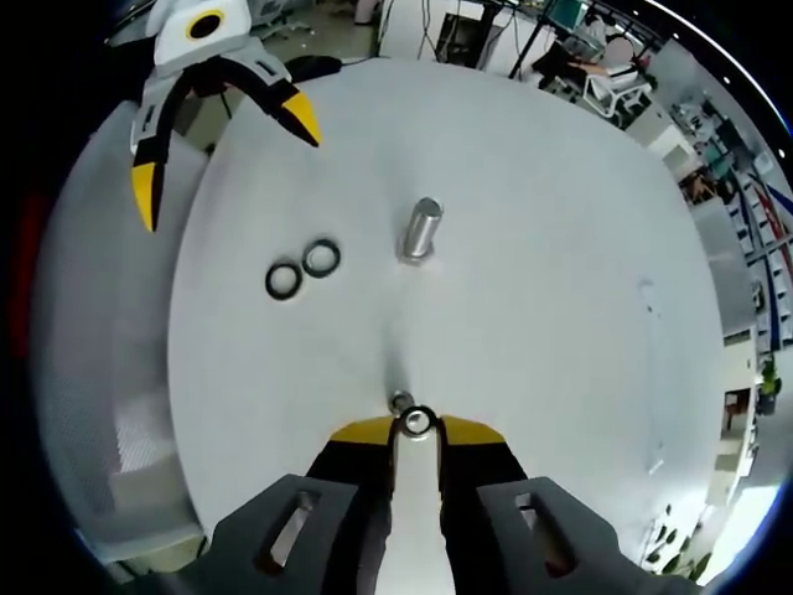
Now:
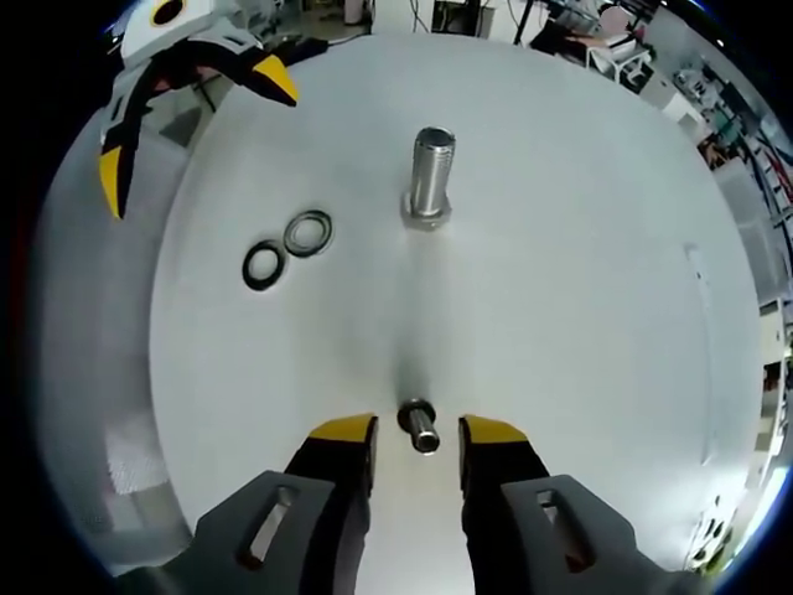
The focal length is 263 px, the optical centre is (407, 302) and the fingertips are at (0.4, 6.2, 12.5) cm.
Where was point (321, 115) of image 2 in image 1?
[335, 147]
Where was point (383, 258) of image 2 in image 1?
[380, 286]
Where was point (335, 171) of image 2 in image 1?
[345, 205]
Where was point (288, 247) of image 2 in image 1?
[305, 267]
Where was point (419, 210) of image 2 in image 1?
[409, 251]
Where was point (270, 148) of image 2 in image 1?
[288, 172]
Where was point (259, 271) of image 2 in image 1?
[279, 284]
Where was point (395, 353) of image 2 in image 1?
[386, 363]
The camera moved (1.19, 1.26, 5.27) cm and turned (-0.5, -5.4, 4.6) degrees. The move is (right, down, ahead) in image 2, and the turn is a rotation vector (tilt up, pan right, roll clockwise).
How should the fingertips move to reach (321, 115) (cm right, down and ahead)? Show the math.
Match in image 1: (335, 147)
Lens distortion: too large to triangulate
Depth by eye: about 19.5 cm
Right of the camera: about -8.3 cm
Down from the camera: about -17.9 cm
Offset = (right, down, depth) - fingertips = (-8.3, -17.9, 19.5) - (0.4, 6.2, 12.5) = (-8.7, -24.1, 7.0) cm
Is that point where the fingertips would close? no
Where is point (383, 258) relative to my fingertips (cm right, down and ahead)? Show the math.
Match in image 1: (380, 286)
Lens distortion: small
Corrected for the turn = (380, 286) rotated by (0.5, 5.4, -4.6) degrees = (404, 285)
Parallax in y = 285 - 258 = 27 px
Pixels from centre = 285 - 302 = -17 px
Depth = (focal length * move down - pixels from centre * move ahead) / parallax = (263 * 1.26 - (-17) * 5.27) / 27 = (331.38 - (-89.59)) / 27 = 420.97 / 27 = 15.6 cm
Right of the camera = (x - centre x) * depth / focal length = (383 - 407) * 15.6 / 263 = -1.4 cm
Down from the camera = (y - centre y) * depth / focal length = (258 - 302) * 15.6 / 263 = -2.6 cm
Offset = (right, down, depth) - fingertips = (-1.4, -2.6, 15.6) - (0.4, 6.2, 12.5) = (-1.8, -8.8, 3.1) cm
Is that point where the fingertips would close? no
